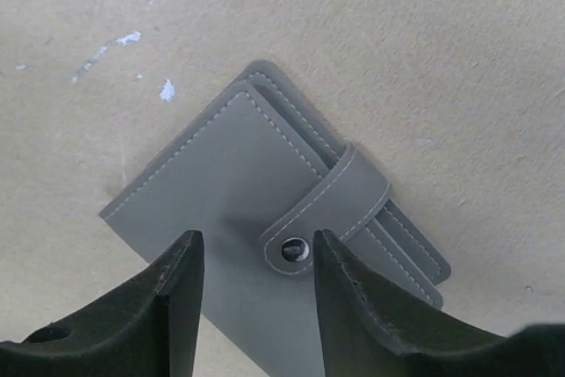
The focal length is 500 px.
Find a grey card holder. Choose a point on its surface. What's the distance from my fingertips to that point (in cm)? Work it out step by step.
Where the fingertips would meet: pixel (257, 240), depth ~ 15.0 cm
Grey card holder: pixel (255, 180), depth ~ 17.6 cm
Forward = object depth - fingertip depth = 17.6 - 15.0 = 2.6 cm
Right of the fingertips ~ -0.1 cm
Down from the fingertips ~ -1.8 cm
Distance = sqrt(forward**2 + right**2 + down**2) = sqrt(2.6**2 + (-0.1)**2 + (-1.8)**2) = 3.2 cm
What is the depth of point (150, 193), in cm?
18.3
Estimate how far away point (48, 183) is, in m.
0.19
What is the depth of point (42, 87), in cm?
17.6
